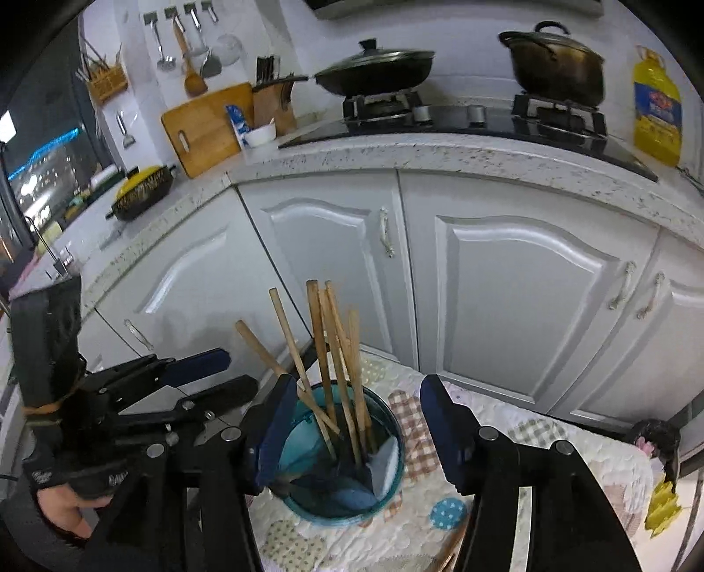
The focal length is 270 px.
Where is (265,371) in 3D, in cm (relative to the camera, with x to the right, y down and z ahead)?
(-31.2, 20.6, 90.0)

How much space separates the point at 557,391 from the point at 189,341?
0.979 metres

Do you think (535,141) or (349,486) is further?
(535,141)

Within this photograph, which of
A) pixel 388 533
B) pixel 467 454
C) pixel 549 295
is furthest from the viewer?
pixel 549 295

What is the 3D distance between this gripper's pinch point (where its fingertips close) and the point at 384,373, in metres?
0.264

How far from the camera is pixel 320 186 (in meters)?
0.490

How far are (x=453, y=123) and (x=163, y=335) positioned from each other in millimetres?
767

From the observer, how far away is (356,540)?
23.2 cm

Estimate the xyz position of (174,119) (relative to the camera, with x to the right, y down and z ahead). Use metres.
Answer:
(-0.585, -0.627, 0.565)

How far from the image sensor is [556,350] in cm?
46.3

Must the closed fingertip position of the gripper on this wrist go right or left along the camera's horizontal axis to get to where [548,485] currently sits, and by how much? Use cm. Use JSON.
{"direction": "right", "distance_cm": 5.8}

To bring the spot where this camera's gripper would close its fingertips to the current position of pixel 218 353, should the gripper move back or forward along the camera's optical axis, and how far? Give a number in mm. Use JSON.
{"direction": "forward", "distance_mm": 60}

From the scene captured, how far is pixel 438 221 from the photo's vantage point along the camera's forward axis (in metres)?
0.423

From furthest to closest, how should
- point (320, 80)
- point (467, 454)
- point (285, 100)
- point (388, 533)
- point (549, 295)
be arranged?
point (285, 100) > point (320, 80) > point (549, 295) > point (388, 533) > point (467, 454)

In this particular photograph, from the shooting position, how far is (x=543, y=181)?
255 mm

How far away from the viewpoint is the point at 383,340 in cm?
80.7

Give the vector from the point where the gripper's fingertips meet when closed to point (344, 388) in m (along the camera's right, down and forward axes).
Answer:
(-0.009, 0.024, 0.081)

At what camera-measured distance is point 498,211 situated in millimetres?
347

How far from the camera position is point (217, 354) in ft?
0.615

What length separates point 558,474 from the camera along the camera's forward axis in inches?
2.17

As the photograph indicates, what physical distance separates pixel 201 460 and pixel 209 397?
0.078 meters

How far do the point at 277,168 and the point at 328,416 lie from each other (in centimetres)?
47.0

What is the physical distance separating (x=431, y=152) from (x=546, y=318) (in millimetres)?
368

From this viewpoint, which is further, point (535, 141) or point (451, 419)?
point (535, 141)

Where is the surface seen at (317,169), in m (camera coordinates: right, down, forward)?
(-0.067, -0.255, 0.435)

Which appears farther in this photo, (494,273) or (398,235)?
(398,235)

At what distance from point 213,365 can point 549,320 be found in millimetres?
542
